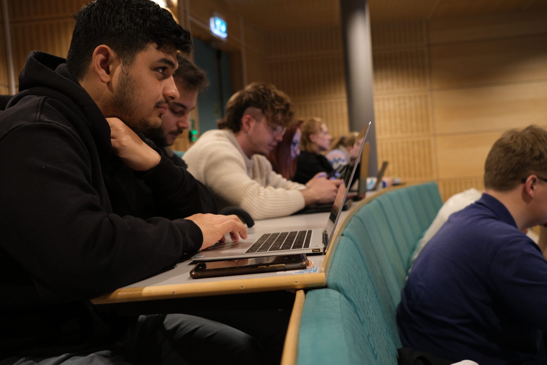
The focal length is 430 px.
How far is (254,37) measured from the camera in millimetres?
7078

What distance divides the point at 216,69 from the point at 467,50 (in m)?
4.51

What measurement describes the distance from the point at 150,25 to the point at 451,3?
6970mm

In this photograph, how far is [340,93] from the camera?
7.66 metres

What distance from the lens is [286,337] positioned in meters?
0.57

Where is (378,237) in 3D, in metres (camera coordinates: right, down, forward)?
(0.44, 0.23, 1.78)

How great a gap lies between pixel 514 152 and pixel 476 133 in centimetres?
654

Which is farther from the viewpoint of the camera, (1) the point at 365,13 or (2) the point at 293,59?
(2) the point at 293,59

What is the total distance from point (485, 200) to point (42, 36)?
4.12m

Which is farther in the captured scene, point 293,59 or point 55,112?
point 293,59

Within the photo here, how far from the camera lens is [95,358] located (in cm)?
83

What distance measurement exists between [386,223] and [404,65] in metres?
6.08

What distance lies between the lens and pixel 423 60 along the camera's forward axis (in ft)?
24.6

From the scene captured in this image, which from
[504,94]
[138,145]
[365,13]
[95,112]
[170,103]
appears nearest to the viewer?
[95,112]

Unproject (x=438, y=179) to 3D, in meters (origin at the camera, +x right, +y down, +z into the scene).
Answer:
(2.89, -0.04, 7.50)

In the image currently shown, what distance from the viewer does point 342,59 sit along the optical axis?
7652mm

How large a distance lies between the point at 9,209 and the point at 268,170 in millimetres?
1985

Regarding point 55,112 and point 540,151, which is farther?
point 540,151

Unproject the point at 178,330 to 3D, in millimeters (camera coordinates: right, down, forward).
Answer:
(-259, 400, 1161)

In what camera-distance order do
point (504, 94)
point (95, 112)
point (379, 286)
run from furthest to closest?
1. point (504, 94)
2. point (379, 286)
3. point (95, 112)

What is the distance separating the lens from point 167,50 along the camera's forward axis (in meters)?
1.07

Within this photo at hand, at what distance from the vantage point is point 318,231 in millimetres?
1262

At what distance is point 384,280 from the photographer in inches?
61.1
